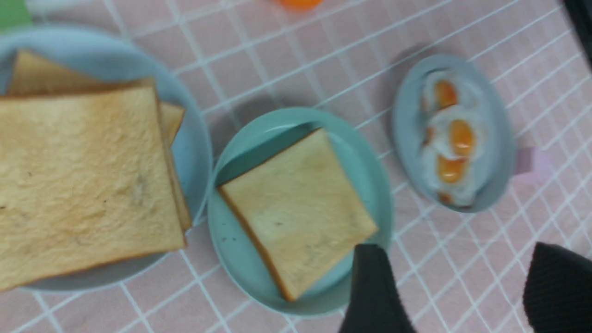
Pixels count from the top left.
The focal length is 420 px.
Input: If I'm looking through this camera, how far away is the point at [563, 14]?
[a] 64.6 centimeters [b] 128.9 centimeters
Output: a
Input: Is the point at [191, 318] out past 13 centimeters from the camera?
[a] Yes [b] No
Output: a
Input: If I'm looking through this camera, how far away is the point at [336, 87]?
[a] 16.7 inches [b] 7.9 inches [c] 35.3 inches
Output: a
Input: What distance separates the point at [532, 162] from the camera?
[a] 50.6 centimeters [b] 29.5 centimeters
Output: a
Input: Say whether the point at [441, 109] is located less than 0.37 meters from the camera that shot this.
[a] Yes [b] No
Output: b
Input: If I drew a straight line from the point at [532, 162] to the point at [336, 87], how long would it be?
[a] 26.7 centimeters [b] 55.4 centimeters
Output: a
